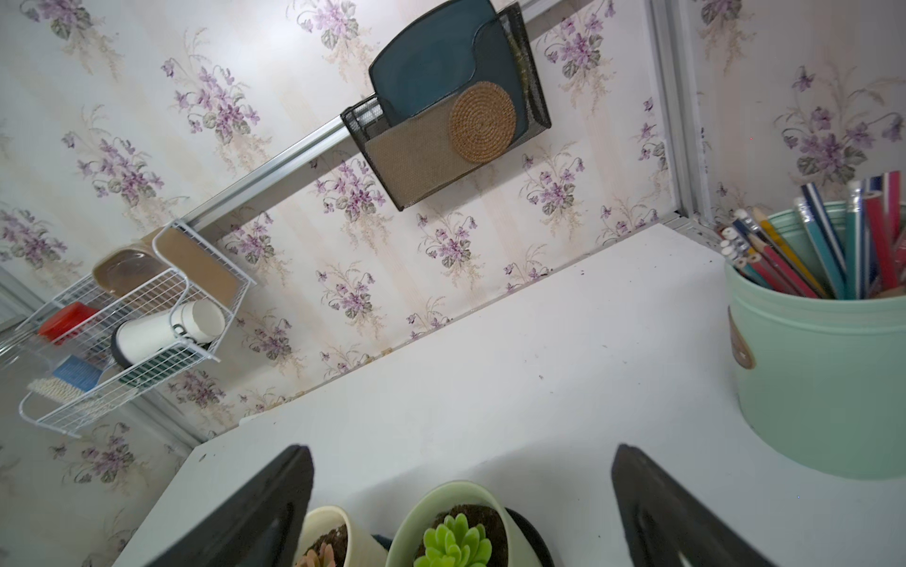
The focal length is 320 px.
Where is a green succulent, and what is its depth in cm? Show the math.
Pixel: (456, 542)
Edge pixels: (422, 539), (489, 539)
Size in the image = 489 − 422 = 67 px
True size ≈ 5.1 cm
Distance = focal length × true size ÷ size in the image = 320 × 5.1 ÷ 67 = 24.4 cm
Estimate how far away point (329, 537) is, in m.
0.303
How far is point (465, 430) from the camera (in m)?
0.424
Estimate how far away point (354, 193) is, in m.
0.588
